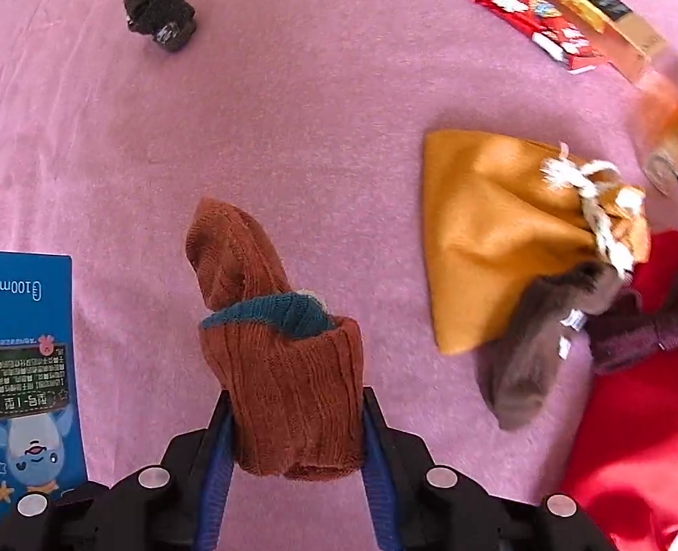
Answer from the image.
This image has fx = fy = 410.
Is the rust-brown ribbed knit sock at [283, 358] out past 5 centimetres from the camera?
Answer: Yep.
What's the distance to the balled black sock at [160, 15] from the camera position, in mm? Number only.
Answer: 273
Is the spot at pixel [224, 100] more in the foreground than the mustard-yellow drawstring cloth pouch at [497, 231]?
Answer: Nope.
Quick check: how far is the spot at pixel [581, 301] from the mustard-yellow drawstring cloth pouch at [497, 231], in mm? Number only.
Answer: 56
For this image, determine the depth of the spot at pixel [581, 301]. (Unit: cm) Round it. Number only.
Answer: 17
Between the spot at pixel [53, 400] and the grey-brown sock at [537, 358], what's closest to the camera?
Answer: spot at pixel [53, 400]
